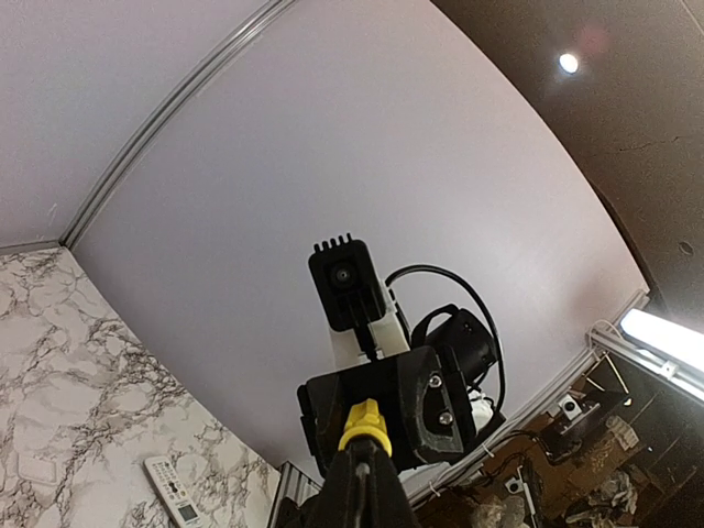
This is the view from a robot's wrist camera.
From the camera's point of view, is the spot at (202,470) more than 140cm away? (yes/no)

No.

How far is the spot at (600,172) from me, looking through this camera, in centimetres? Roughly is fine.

211cm.

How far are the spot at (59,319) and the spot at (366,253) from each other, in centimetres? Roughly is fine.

63cm.

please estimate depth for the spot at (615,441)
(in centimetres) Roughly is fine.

225cm.

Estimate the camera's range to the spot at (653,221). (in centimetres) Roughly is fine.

189cm.

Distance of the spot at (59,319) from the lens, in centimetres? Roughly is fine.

52cm.

